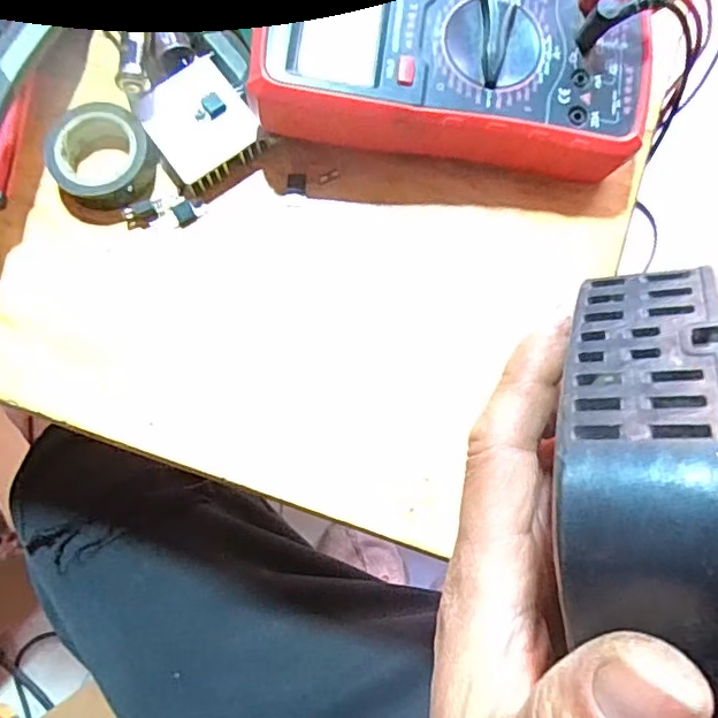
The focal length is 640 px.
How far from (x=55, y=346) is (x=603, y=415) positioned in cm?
27.0

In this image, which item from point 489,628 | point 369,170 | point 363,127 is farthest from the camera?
point 369,170

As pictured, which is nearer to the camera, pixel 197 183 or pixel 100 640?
pixel 197 183

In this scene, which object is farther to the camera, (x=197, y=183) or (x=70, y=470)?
(x=70, y=470)

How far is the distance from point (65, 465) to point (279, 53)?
27.7cm

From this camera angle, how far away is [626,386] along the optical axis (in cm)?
13.3

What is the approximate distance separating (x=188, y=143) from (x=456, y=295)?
15.5cm

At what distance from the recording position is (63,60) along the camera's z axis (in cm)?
33.6

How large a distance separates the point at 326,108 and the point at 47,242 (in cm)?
15.5

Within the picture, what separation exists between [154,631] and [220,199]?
0.835 ft

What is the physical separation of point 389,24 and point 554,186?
11.3 cm

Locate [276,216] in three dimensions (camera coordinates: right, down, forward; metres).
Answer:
(-0.042, -0.072, 0.325)

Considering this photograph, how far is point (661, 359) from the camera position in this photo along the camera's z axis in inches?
5.37

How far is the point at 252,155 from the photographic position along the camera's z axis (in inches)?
12.85

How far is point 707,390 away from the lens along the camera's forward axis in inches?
4.87

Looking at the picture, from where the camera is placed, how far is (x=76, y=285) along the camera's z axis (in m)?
0.317

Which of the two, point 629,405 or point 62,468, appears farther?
point 62,468

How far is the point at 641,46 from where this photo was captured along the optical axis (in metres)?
0.298

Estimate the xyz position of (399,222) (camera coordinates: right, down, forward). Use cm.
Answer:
(2.1, -7.0, 32.9)

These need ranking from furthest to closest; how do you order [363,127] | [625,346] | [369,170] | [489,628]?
[369,170], [363,127], [489,628], [625,346]

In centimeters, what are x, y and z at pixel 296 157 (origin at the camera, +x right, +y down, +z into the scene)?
(-3.2, -10.3, 32.7)

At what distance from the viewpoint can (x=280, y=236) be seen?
0.326 m

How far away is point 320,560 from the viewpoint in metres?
0.425
